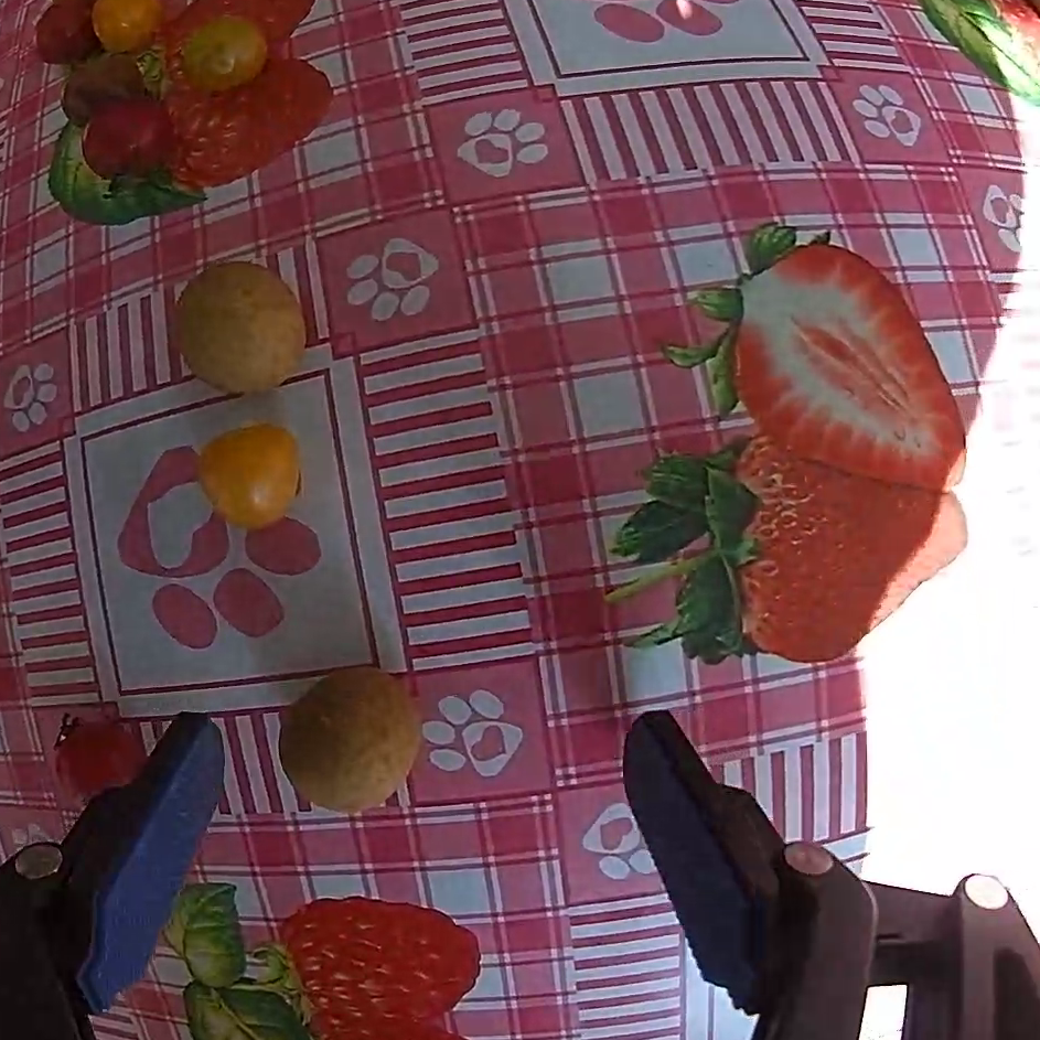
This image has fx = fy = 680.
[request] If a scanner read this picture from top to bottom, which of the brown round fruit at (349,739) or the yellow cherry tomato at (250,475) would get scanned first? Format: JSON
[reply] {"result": "the yellow cherry tomato"}
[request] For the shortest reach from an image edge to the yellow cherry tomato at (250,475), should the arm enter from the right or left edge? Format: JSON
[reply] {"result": "left"}
